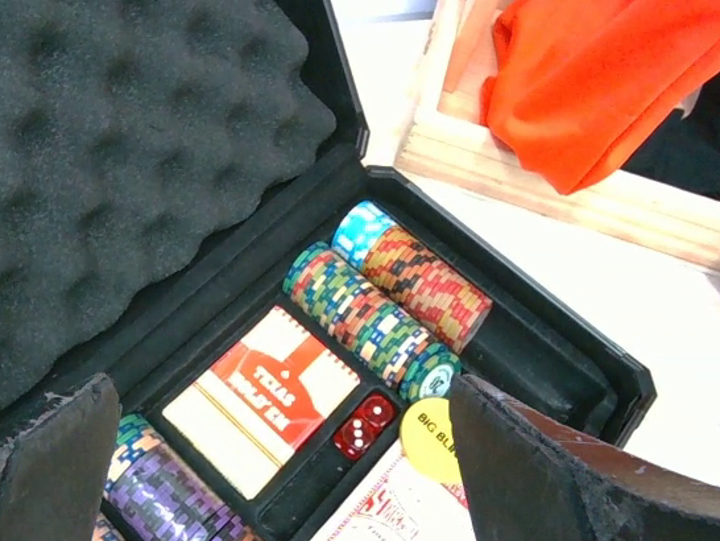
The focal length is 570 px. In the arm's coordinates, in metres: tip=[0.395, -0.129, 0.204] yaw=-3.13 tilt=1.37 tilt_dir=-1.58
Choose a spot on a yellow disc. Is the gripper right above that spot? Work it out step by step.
Yellow disc: pixel (426, 421)
Where the gripper would land: (250, 504)
Gap right in the picture ≈ 0.097 m
Gap up in the picture ≈ 0.045 m
Picture right, in the arm's axes = (cos(yaw), sin(yaw)) = (cos(-3.13), sin(-3.13)) = (-1.000, -0.012)
Picture up, in the arm's axes = (-sin(yaw), cos(yaw)) = (0.012, -1.000)
Move = gap right × picture right + gap up × picture up = 0.097 × (-1.000, -0.012) + 0.045 × (0.012, -1.000) = (-0.096, -0.046) m
New position = tip + move = (0.395, -0.129) + (-0.096, -0.046) = (0.299, -0.175) m
Length of the move = √((-0.096)² + (-0.046)²) = 0.106 m
Lined up (within 0.02 m)? 0.106 ≥ 0.02, so no
